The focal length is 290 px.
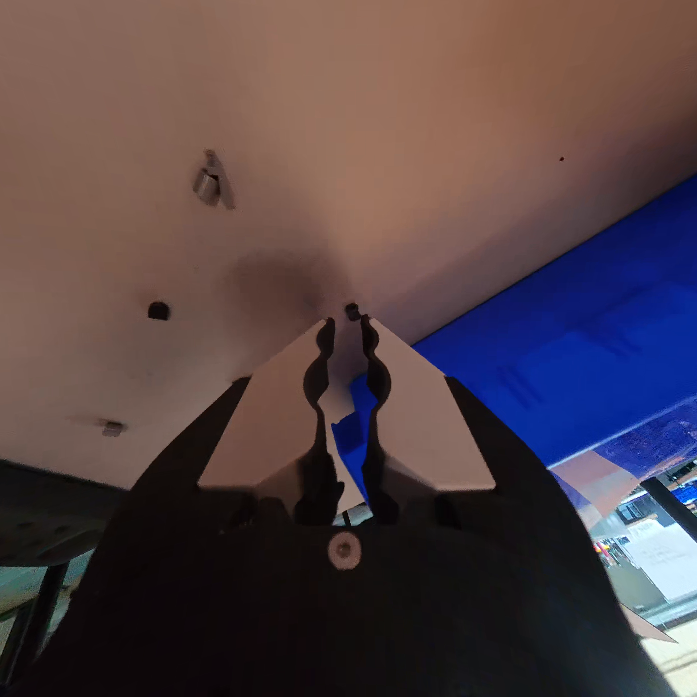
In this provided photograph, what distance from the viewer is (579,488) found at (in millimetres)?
248

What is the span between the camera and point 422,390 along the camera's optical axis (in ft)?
0.294

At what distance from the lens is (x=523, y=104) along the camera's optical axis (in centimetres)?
12.2

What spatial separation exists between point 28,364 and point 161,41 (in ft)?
0.470

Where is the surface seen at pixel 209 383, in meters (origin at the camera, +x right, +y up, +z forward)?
(-0.083, -0.021, 0.175)

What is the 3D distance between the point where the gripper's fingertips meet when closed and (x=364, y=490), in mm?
95

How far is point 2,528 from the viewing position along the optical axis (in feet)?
0.579

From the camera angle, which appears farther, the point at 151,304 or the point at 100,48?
the point at 151,304

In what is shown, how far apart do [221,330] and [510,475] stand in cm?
14.0

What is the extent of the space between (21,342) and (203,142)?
118 mm

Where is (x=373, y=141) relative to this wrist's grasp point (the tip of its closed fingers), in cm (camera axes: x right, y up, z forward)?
(0.9, 6.7, -3.7)

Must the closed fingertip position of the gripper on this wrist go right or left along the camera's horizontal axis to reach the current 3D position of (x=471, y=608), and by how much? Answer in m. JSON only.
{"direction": "right", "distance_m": 0.018}

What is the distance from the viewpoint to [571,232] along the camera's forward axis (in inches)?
6.93

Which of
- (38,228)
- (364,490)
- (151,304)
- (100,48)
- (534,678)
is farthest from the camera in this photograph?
(364,490)

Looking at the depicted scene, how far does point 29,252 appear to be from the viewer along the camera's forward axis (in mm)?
107

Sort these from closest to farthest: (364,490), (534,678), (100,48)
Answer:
(534,678) < (100,48) < (364,490)

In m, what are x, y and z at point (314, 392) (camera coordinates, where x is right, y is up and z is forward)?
(-0.012, -0.015, 0.100)

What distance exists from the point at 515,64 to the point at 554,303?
11.3 cm

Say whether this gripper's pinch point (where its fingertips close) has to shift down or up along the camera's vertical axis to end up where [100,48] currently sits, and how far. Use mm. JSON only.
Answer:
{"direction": "up", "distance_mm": 68}

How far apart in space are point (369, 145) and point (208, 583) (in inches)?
5.50

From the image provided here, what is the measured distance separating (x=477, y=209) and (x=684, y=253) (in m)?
0.106

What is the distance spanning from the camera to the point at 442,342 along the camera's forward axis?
191 mm

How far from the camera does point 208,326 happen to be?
149 millimetres

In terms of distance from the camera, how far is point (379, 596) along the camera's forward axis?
4.4 cm

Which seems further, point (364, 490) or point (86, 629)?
point (364, 490)

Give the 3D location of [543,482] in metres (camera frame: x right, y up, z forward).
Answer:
(0.043, -0.030, 0.064)

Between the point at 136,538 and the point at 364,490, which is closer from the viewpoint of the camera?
the point at 136,538
